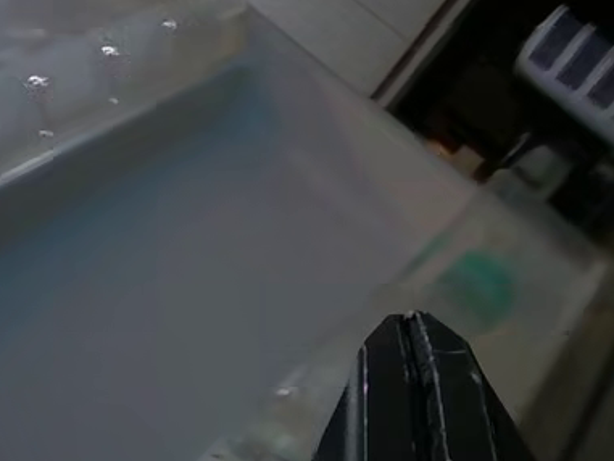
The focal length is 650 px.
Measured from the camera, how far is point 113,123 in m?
0.242

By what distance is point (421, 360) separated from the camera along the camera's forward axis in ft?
0.290

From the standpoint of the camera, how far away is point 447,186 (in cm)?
27.9

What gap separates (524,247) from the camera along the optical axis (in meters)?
0.259

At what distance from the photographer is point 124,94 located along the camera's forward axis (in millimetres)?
244

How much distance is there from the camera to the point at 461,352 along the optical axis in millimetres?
89

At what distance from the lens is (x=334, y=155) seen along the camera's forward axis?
0.282 meters
